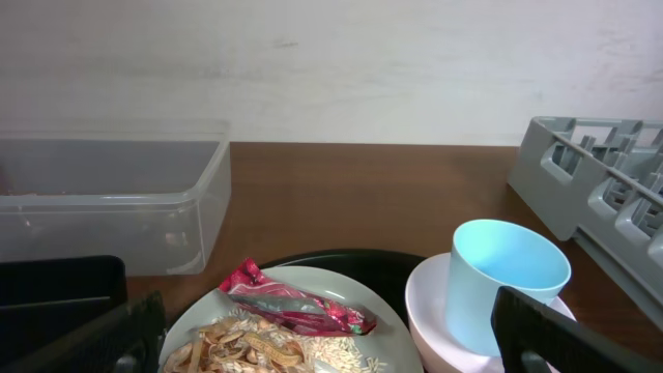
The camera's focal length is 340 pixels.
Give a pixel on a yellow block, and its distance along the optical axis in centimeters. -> no yellow block visible
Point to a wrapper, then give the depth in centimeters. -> 295,304, 27.0 cm
